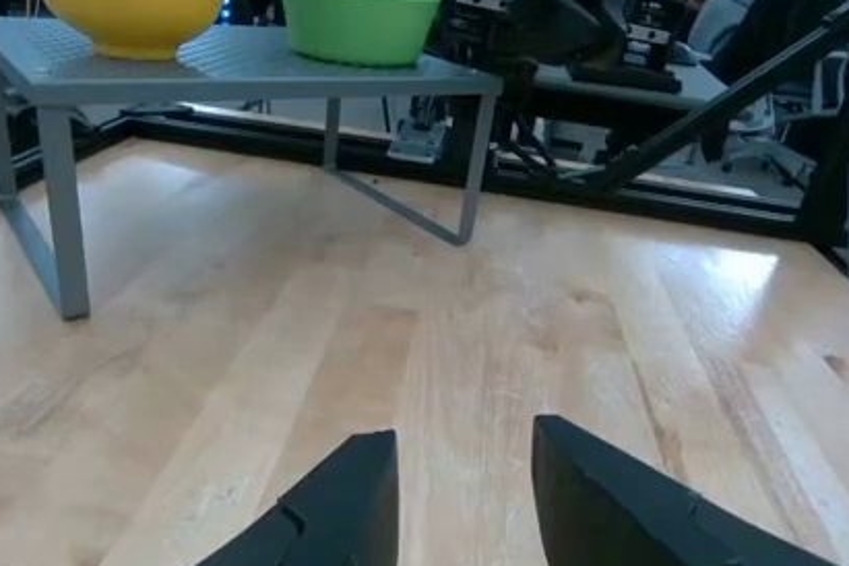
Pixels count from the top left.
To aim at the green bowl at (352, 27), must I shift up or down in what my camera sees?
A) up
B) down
A
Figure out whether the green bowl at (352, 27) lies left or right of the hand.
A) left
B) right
A
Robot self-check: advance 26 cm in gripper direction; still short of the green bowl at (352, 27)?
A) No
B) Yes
B
